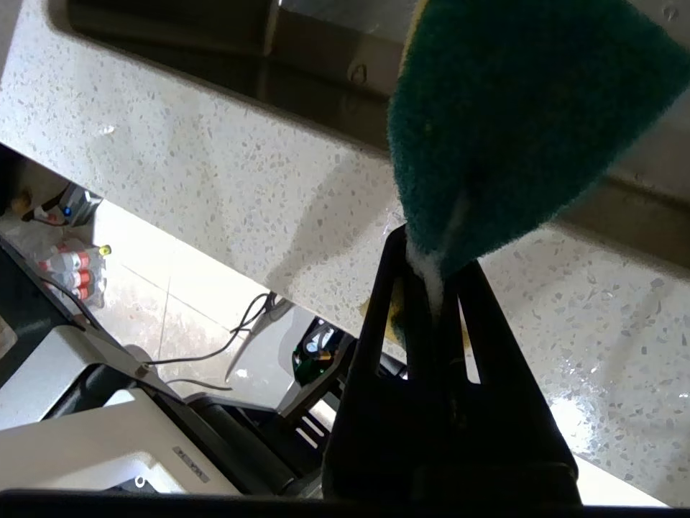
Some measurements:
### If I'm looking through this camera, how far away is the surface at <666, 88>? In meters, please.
I'd say 0.082 meters.

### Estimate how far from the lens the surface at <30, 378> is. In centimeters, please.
Roughly 44.0 centimeters.

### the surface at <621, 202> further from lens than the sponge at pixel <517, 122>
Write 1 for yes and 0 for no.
1

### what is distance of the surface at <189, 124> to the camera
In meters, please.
Somewhere near 0.292 meters.

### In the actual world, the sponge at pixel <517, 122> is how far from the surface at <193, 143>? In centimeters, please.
The distance is about 24.5 centimeters.

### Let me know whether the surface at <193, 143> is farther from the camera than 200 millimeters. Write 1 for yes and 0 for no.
1

